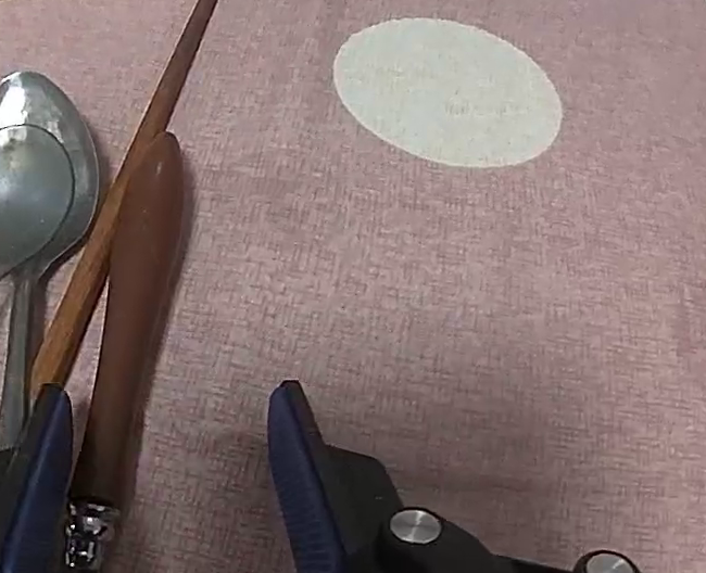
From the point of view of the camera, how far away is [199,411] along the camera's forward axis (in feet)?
0.437

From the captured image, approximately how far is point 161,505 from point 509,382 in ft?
0.255

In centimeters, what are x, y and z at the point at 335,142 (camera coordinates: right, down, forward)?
(-0.4, -3.9, 17.9)

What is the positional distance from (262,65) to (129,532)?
0.140 metres

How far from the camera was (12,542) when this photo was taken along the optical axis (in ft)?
0.237

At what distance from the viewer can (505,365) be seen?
148 millimetres

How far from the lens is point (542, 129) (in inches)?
7.56

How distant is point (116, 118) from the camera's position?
0.177m

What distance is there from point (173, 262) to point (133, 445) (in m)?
0.046

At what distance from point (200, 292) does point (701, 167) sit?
15.9cm

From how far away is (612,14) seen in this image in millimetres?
235

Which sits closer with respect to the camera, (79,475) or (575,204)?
(79,475)

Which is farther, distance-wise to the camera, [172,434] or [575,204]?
[575,204]

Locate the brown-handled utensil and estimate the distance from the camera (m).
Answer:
(130,292), 0.140 m

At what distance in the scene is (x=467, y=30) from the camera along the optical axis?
0.216 metres

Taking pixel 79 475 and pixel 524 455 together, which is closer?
pixel 79 475

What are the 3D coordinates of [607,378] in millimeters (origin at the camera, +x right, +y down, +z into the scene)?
(61, 22, 148)

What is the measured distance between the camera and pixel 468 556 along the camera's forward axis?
81 mm
